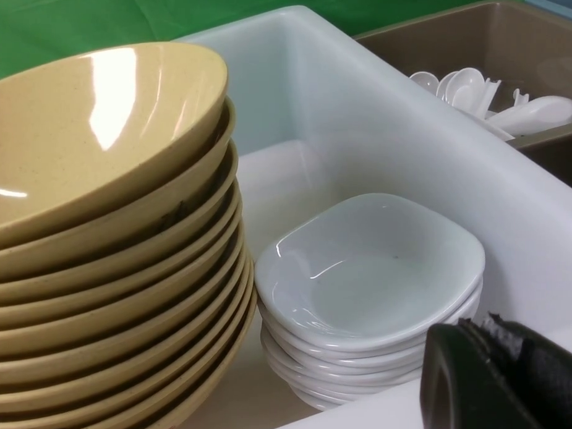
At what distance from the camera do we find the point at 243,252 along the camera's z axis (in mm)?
336

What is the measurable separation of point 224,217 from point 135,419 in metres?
0.110

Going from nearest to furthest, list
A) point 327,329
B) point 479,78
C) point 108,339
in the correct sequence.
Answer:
1. point 108,339
2. point 327,329
3. point 479,78

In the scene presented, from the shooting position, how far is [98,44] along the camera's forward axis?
0.637m

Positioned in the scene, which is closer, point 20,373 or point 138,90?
point 20,373

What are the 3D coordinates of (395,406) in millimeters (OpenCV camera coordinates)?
(38, 68, 198)

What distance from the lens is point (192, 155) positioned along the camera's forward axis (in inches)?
10.55

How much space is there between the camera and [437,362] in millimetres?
106

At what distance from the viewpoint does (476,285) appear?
1.010ft

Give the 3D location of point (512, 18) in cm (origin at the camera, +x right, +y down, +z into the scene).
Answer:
(26.0, -22.6, 66.2)

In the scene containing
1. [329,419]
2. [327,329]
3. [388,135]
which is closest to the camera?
[329,419]

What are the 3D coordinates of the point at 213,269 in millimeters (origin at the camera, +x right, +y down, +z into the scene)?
(-38, 29, 295)

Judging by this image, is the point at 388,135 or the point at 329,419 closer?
the point at 329,419

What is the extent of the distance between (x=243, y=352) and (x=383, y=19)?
45.2 cm

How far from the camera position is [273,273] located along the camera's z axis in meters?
0.360

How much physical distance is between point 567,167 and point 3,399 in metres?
0.445

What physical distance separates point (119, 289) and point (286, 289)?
0.438 feet

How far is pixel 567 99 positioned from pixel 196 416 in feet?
1.533

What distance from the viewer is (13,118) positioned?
1.252 feet

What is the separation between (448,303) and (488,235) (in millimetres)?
49

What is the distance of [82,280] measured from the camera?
0.233 m

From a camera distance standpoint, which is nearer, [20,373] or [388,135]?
[20,373]

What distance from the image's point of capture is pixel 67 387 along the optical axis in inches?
9.57
